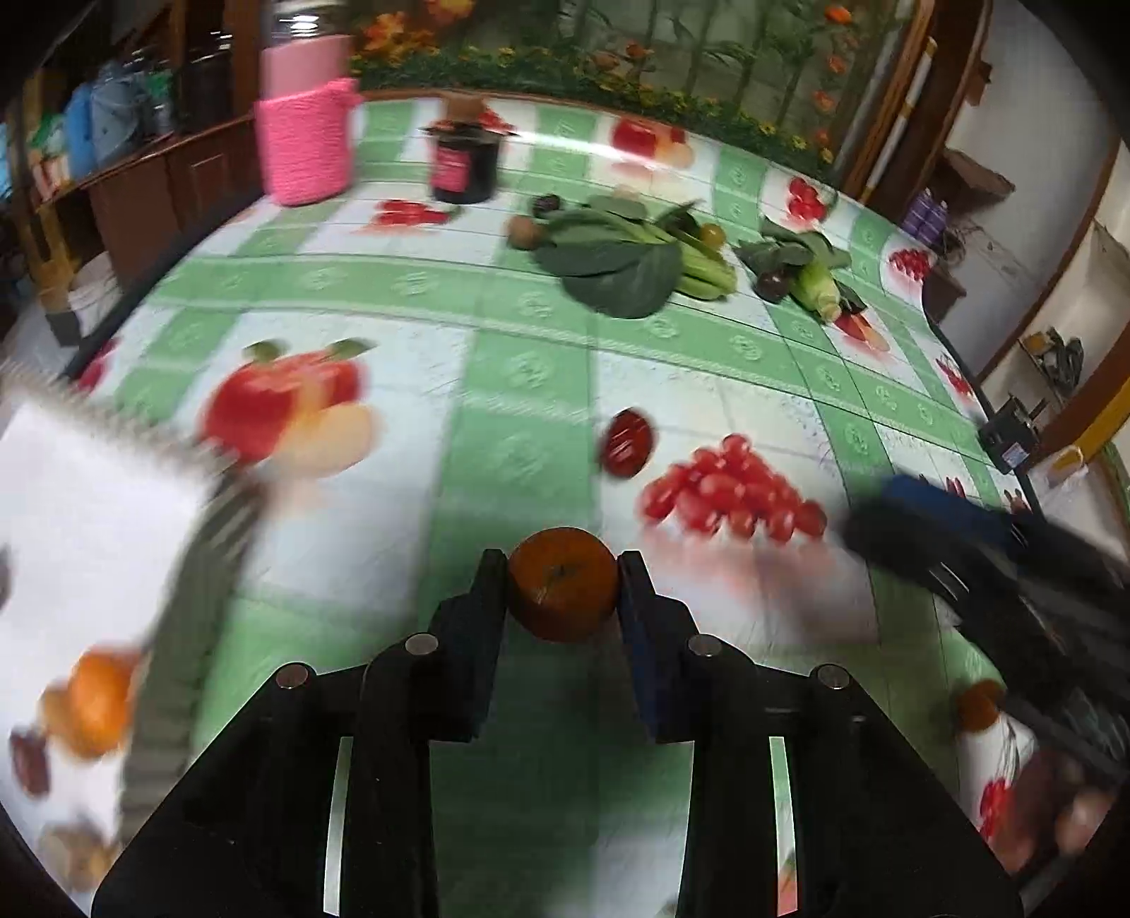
Suppose a laser rangefinder on the camera measures both. Which reflection returns sooner, the dark red date or the bok choy? the dark red date
If the photo were cut vertically halfway between the pink knitted jar at [305, 135] and the dark red date, would the dark red date be on the left or right piece? right
After a 180-degree roll of the camera about its lens axis, is the dark jar at [464, 159] pictured to the left or right of the bok choy? right
Does moving the bok choy a short way to the right in the image take it farther from the pink knitted jar at [305, 135]? yes
With a depth crop keeping only points farther than some threshold, which of the dark red date or the bok choy could be kept while the other is removed? the bok choy
